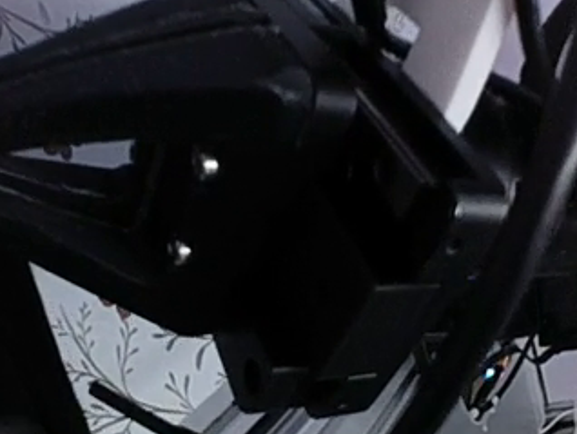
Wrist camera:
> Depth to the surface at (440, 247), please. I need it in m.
That's 0.099 m.
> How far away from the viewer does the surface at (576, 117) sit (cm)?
The surface at (576, 117) sits about 7.1 cm away.
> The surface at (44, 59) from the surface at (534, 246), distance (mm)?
I'd say 88 mm.
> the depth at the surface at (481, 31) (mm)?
The surface at (481, 31) sits about 104 mm away.
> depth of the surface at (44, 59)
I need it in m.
About 0.106 m from the camera.
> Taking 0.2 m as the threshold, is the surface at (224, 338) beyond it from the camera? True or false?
false
